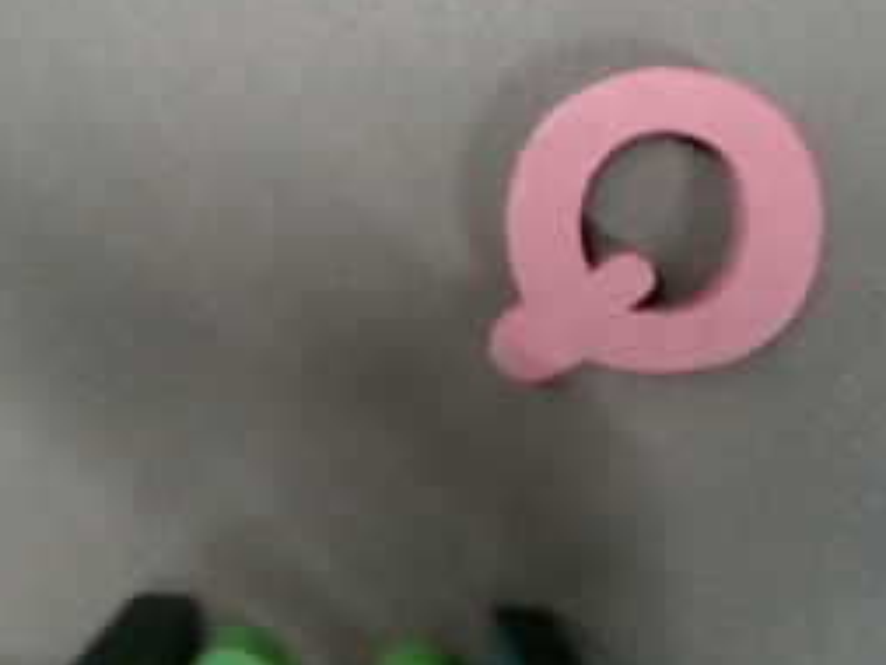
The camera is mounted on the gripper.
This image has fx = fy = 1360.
<question>The small pink letter less wide than 3 in? Yes or no?</question>
<answer>yes</answer>
